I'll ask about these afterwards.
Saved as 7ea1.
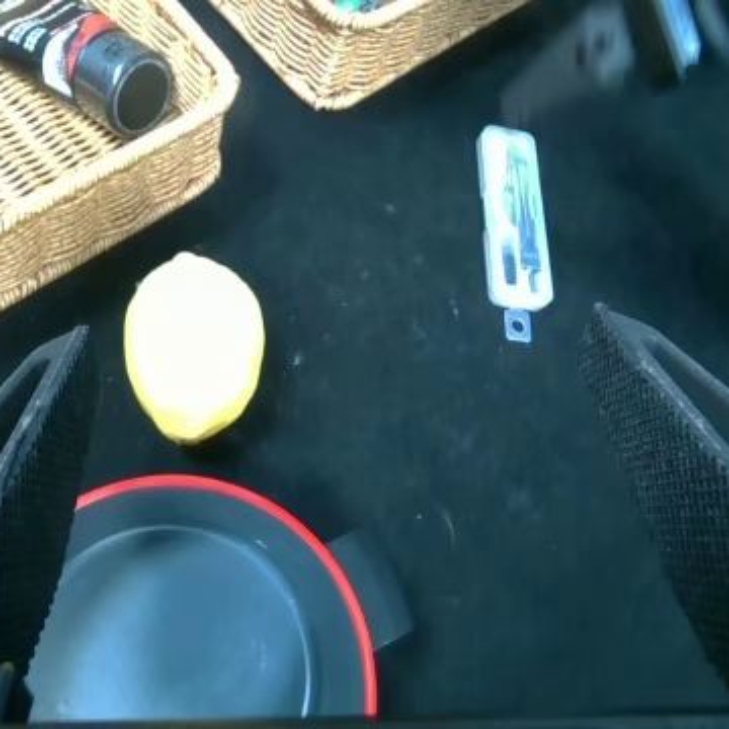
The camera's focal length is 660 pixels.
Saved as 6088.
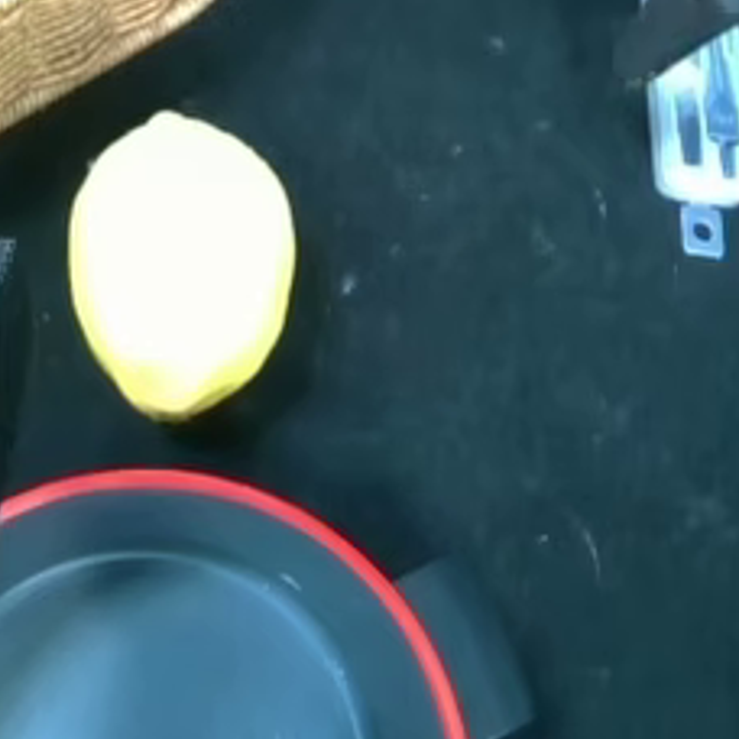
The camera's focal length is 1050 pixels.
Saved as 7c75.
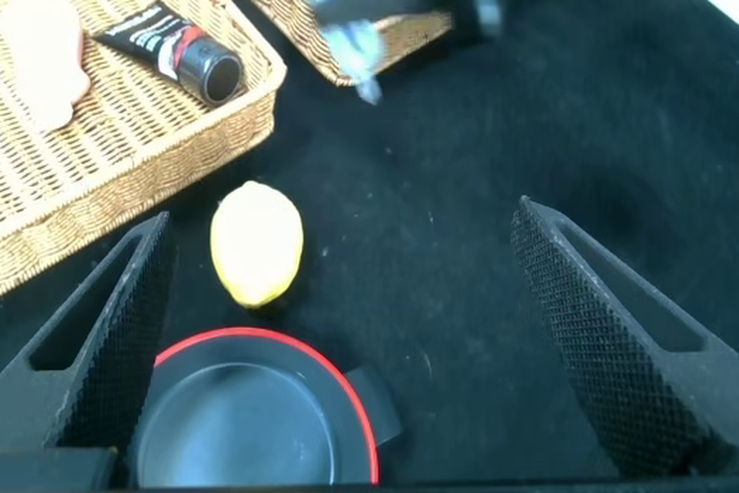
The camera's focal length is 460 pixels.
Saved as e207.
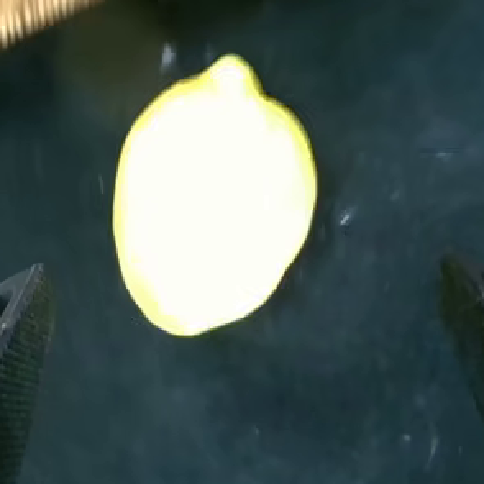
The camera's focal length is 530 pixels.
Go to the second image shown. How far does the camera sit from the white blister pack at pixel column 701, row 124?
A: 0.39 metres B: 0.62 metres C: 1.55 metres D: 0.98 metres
A
